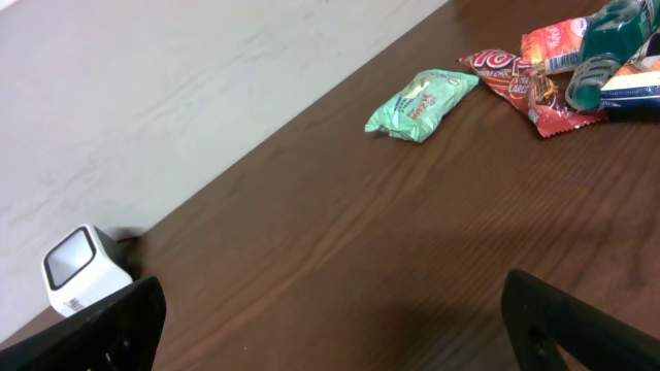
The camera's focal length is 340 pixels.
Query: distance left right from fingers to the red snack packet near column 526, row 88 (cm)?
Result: Right 19.8 cm
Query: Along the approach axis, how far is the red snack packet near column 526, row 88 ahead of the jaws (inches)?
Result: 10.7 in
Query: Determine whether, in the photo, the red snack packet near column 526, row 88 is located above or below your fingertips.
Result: Above
